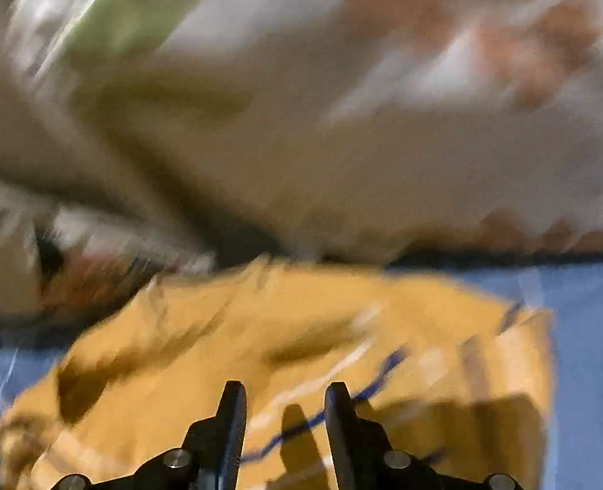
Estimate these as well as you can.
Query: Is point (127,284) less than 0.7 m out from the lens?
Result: Yes.
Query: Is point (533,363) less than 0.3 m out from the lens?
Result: Yes.
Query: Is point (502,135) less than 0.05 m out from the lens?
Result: No.
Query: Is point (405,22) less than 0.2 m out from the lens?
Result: Yes.
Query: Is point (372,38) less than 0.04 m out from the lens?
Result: No.
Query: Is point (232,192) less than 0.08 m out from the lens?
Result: No.
